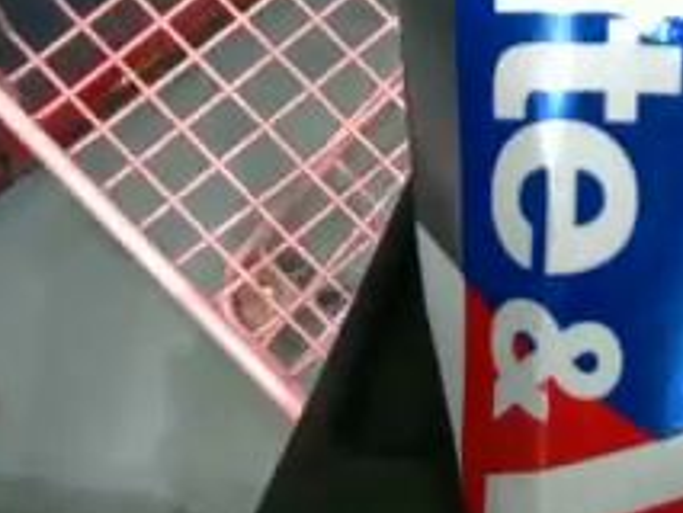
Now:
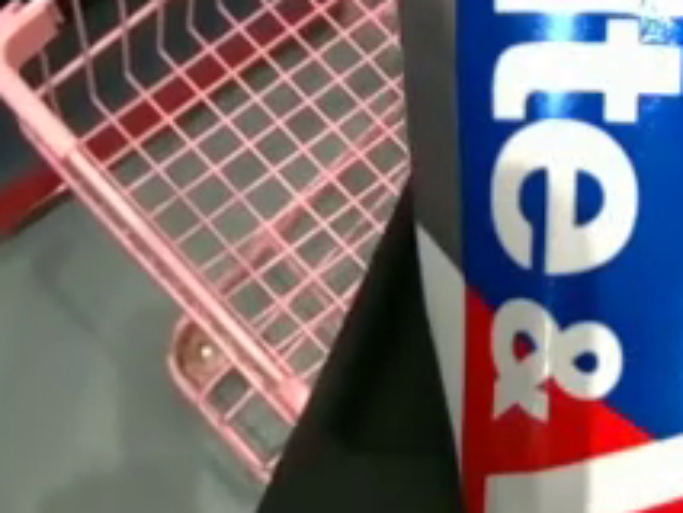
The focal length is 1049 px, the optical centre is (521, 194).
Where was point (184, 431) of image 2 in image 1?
[244, 389]
